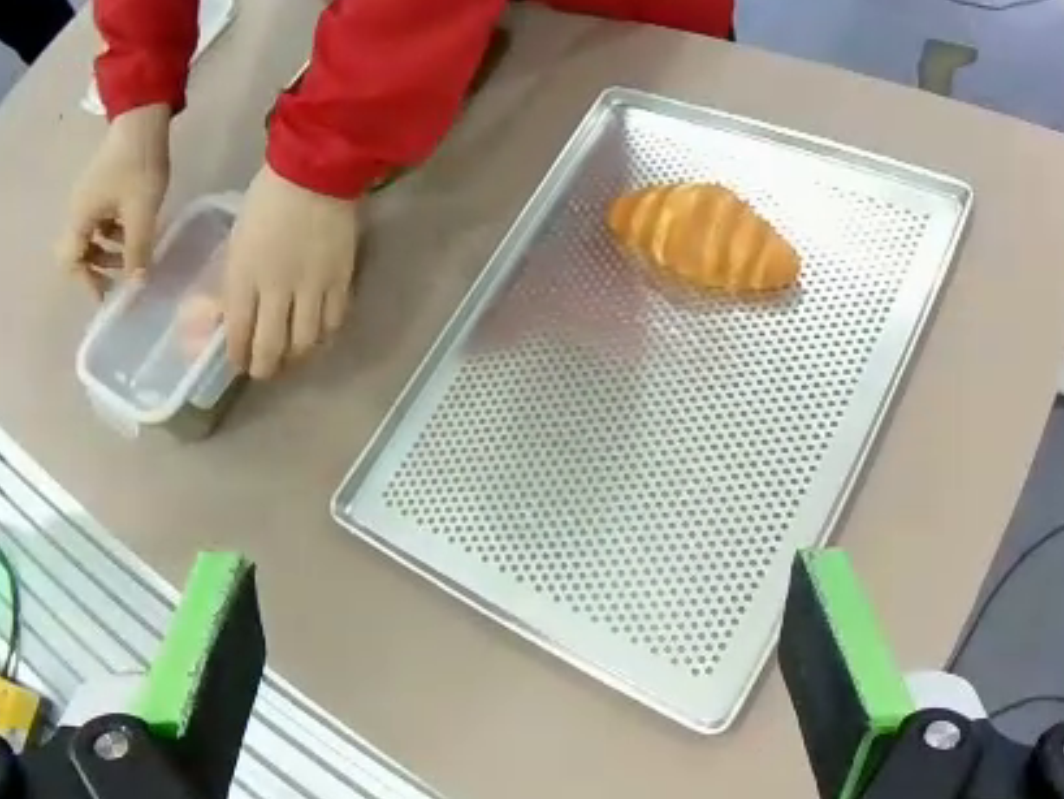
Which one is the better candidate to be covered up by placing the other over it, the croissant at x=703, y=235 or the perforated metal tray at x=610, y=456?
Answer:
the croissant
Suppose the container at x=131, y=352 moved straight down the image without any sideways drift. Would it end up in the left half of the frame?
Answer:
yes
